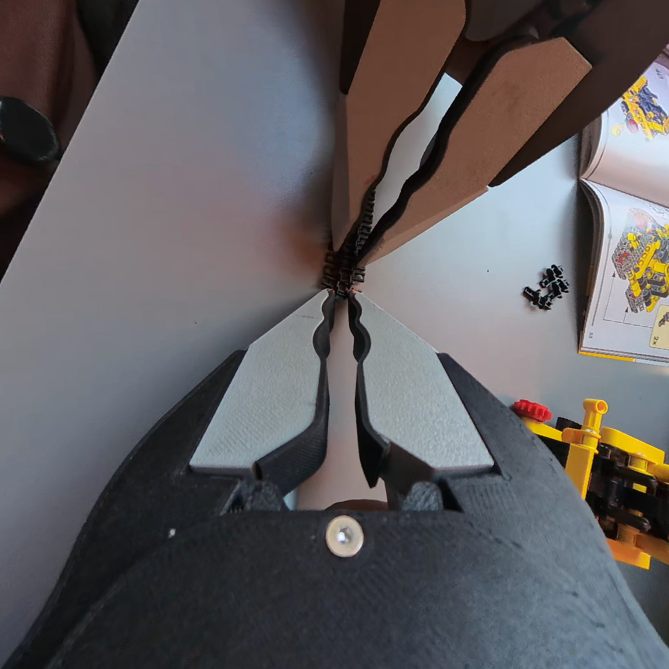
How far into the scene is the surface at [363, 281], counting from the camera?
16cm from the camera.

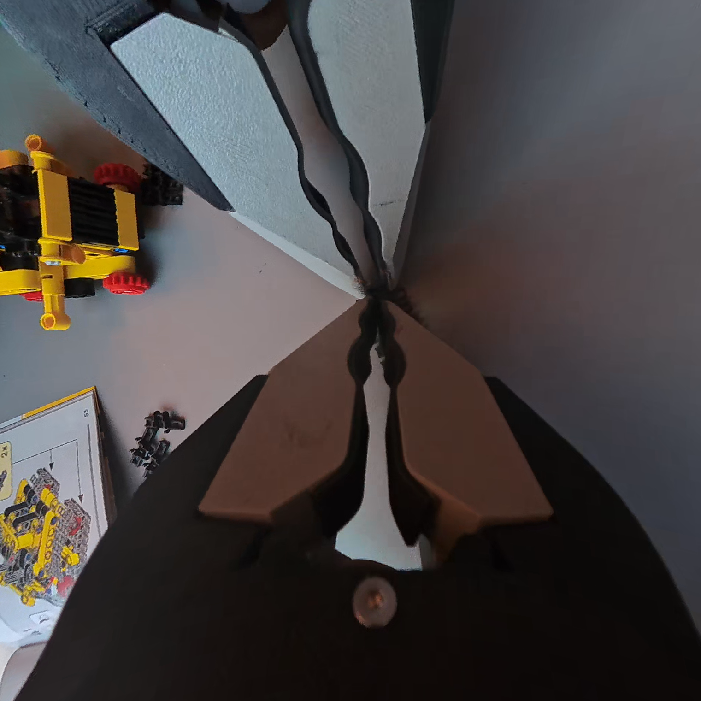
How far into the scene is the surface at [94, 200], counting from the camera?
16cm from the camera.

